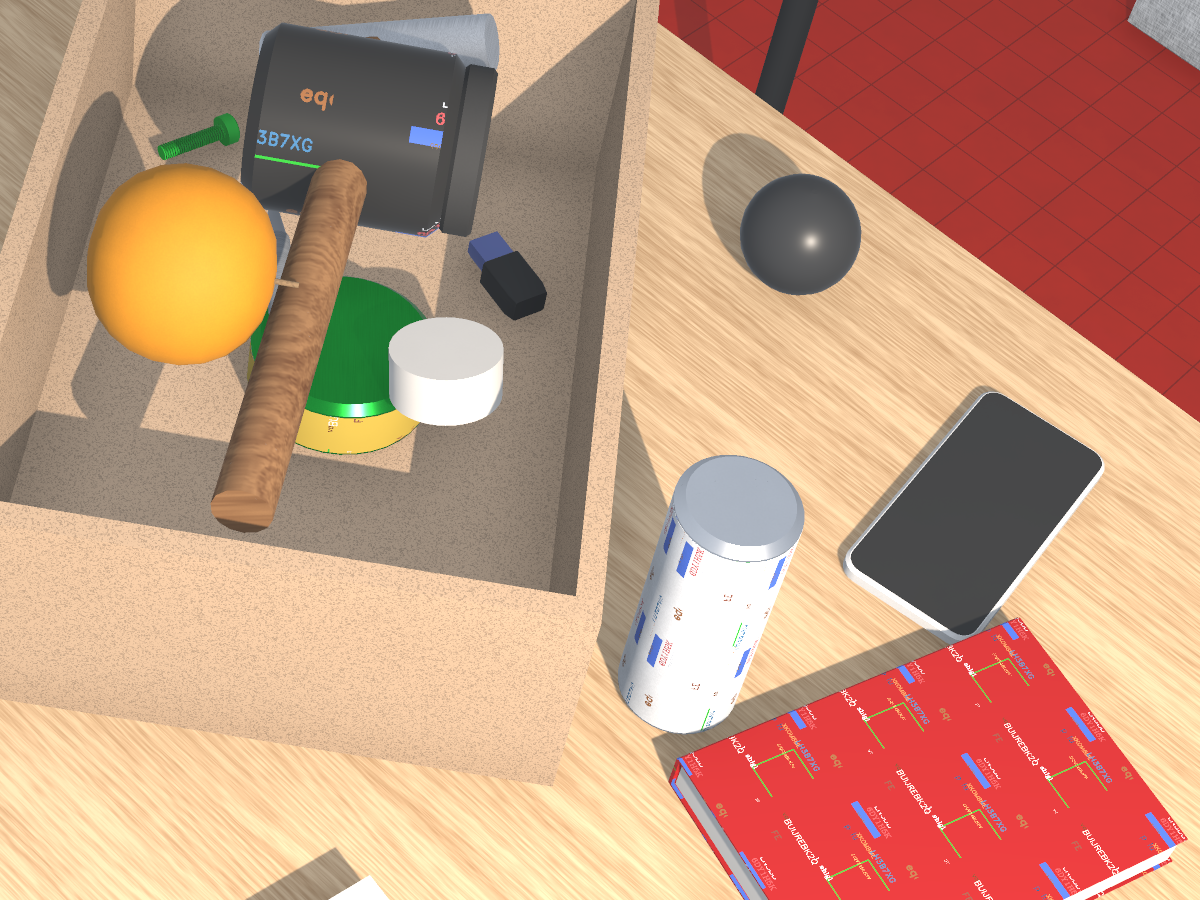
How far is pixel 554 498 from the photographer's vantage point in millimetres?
1130

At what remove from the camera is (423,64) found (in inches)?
43.53

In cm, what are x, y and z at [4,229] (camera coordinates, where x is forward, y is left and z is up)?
(117.9, 28.4, 10.5)

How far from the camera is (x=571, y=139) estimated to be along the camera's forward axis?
4.122 ft

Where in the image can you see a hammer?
(315,294)

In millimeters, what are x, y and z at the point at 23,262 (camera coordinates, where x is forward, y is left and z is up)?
(1009, 235, 76)

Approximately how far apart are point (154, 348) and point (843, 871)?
0.35 metres

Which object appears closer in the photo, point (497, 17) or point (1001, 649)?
point (1001, 649)

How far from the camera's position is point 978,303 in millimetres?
1260

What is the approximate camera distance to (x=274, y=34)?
1105 mm

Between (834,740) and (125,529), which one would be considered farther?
(834,740)

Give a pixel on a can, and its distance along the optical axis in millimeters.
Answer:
(709, 592), 981 millimeters

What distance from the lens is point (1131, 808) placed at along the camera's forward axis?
1.06 m

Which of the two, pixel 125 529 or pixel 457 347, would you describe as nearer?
pixel 125 529

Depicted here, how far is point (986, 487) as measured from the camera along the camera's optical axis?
117.2 cm

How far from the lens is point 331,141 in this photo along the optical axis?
3.579ft

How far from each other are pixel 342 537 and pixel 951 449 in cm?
29.8

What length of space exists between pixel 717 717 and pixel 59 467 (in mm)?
310

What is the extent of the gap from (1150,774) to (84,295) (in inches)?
21.02
